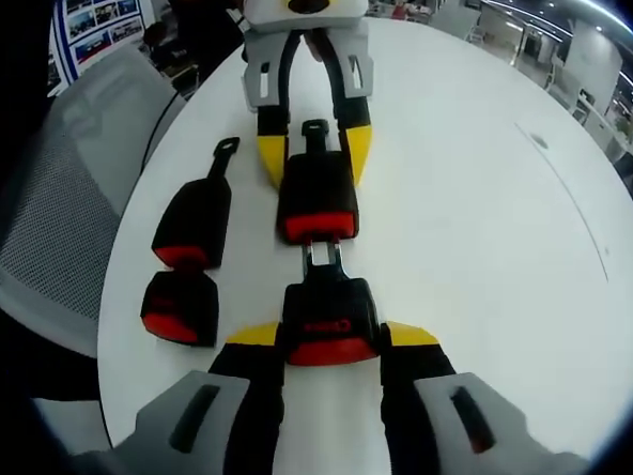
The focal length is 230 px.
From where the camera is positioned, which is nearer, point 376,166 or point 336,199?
point 336,199

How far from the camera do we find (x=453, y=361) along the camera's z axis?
0.109m

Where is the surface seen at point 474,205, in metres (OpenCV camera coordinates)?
(0.141, -0.027, 0.166)

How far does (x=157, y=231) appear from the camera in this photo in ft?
0.454

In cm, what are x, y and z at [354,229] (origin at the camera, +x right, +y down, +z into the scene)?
(2.4, -0.5, 14.4)

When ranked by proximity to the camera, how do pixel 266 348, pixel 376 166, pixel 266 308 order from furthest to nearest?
pixel 376 166, pixel 266 308, pixel 266 348

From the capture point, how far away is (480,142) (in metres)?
0.213

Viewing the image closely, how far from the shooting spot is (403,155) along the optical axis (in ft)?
0.661

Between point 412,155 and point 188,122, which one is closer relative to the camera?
point 412,155

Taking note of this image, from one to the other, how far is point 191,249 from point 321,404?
12.5 centimetres

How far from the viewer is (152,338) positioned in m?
0.128

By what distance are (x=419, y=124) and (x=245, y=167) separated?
208mm

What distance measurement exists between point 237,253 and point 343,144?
0.374 ft

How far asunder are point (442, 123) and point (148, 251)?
1.190ft

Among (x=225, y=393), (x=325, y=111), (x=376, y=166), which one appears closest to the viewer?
(x=225, y=393)

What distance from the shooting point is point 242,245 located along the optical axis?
0.164 metres

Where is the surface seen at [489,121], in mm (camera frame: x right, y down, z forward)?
(270, -179, 242)

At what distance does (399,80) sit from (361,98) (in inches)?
10.06

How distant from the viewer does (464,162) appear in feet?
0.639

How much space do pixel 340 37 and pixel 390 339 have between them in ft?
0.610

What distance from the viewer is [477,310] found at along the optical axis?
0.123 m

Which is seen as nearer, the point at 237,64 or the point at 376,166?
the point at 376,166

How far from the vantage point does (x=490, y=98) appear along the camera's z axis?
0.285 meters
